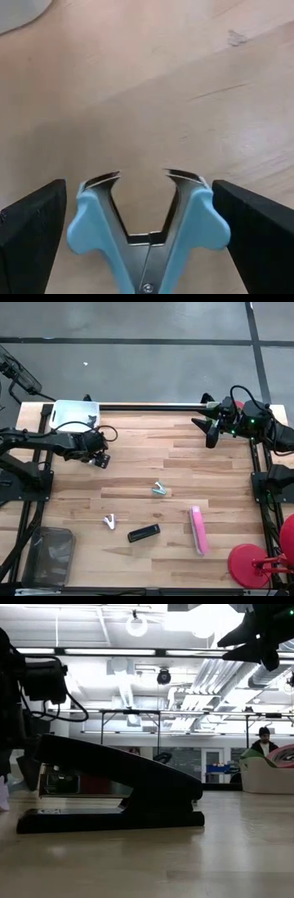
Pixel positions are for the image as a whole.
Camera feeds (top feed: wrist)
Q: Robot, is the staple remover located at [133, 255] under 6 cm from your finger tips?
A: Yes
